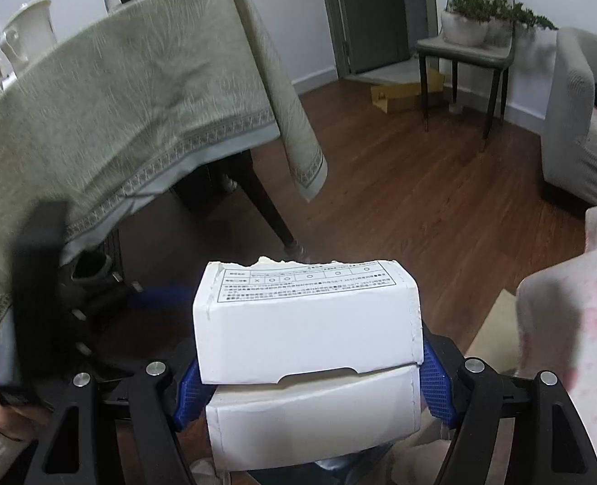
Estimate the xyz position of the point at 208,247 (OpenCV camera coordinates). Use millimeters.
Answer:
(-312, 17, 934)

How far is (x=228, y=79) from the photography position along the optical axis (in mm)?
334

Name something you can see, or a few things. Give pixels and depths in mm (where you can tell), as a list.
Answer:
- white cardboard box [305,317]: 84 mm
- potted green plant [488,12]

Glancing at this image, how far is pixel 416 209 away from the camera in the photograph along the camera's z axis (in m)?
0.836

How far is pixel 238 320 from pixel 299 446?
0.046 meters

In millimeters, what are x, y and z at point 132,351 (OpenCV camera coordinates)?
(-519, 337, 709)

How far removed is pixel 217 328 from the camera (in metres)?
0.081

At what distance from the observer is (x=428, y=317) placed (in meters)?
0.602

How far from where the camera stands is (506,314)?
53.5 cm

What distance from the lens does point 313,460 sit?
0.235 feet

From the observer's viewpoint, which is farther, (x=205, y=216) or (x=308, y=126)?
(x=205, y=216)

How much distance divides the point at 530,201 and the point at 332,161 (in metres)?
0.809

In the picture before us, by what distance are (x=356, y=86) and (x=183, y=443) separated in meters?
2.121

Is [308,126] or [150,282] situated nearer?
[308,126]

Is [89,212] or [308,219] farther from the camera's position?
[308,219]

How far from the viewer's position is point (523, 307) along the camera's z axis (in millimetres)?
150

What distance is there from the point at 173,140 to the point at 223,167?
71.0 centimetres

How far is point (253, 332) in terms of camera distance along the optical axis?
0.266 ft
